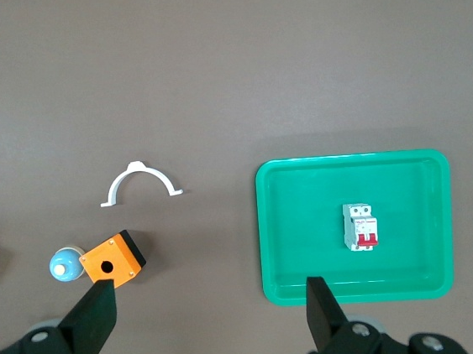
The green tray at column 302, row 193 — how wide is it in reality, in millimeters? About 330 millimeters.
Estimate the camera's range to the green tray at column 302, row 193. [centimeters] About 59.1 centimeters.
